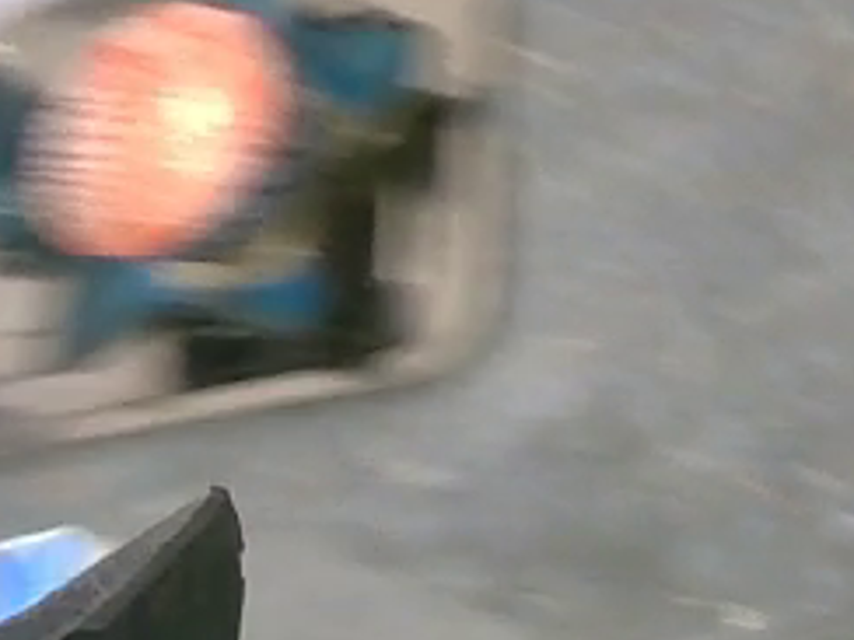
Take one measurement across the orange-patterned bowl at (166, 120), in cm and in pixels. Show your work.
Physical size: about 12.3 cm
Opposite edges: (70, 251), (246, 16)
Size in the image = sqrt((246 - 70)^2 + (251 - 16)^2) = 294 px
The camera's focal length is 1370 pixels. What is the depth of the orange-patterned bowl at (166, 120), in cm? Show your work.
Distance from the camera = focal length * physical size / size in the image = 1370 * 12.3 / 294 = 57.3 cm
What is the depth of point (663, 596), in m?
0.474
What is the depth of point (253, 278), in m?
0.575
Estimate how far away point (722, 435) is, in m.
0.484
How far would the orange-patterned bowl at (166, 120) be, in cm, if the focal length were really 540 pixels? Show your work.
Distance from the camera = focal length * physical size / size in the image = 540 * 12.3 / 294 = 22.6 cm
